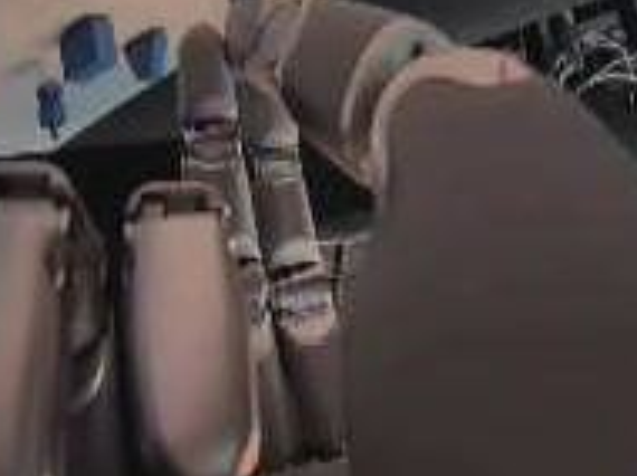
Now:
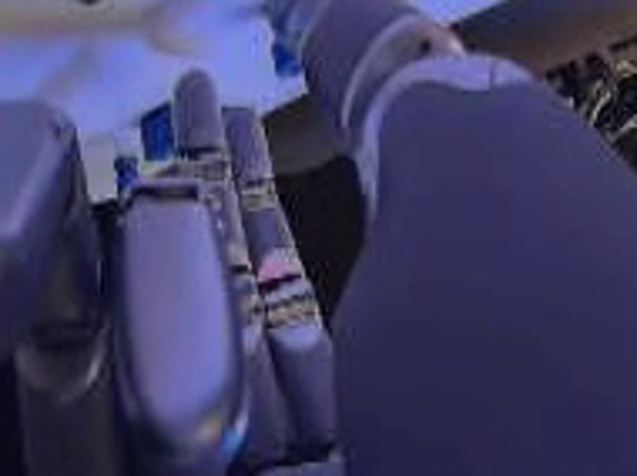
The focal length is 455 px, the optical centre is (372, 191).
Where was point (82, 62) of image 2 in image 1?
out of view
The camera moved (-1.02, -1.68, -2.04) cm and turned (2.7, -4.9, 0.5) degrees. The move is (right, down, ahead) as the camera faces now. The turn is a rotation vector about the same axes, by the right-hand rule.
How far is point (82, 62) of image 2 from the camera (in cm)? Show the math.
Same point in image 1: out of view, so can't triangulate
Estimated depth ≈ 13.4 cm
